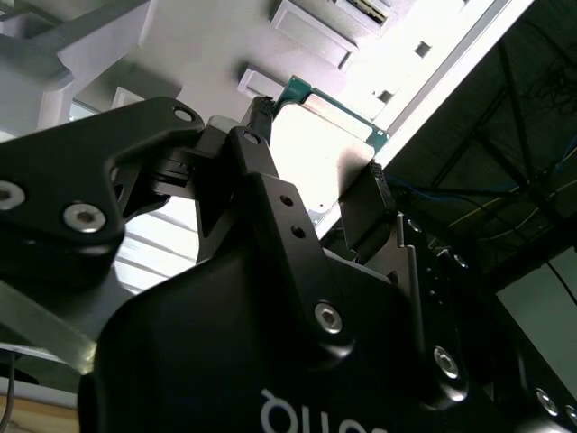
Relative to the camera, is the spot at pixel (266,360) farther off than the spot at pixel (255,124)?
(A) Yes (B) No
-> B
Relative to the camera, is the spot at pixel (207,142) farther off than the spot at pixel (261,105)?
(A) No (B) Yes
-> A
Relative to the camera, is the spot at pixel (437,31) farther off than the spot at pixel (95,36)?
(A) No (B) Yes
-> B
please estimate depth for the spot at pixel (187,122)
(A) 2.8 cm (B) 10.4 cm (C) 5.4 cm
-> B
The spot at pixel (207,142) is how far from the spot at pixel (95,36)?
(A) 9.2 cm (B) 14.2 cm (C) 6.0 cm (D) 3.9 cm
-> A
